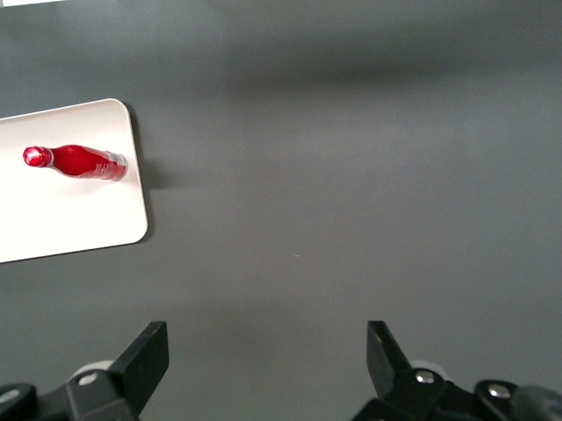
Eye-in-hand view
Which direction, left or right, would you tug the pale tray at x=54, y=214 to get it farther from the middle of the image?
left
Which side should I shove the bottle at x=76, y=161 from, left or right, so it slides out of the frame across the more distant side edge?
left
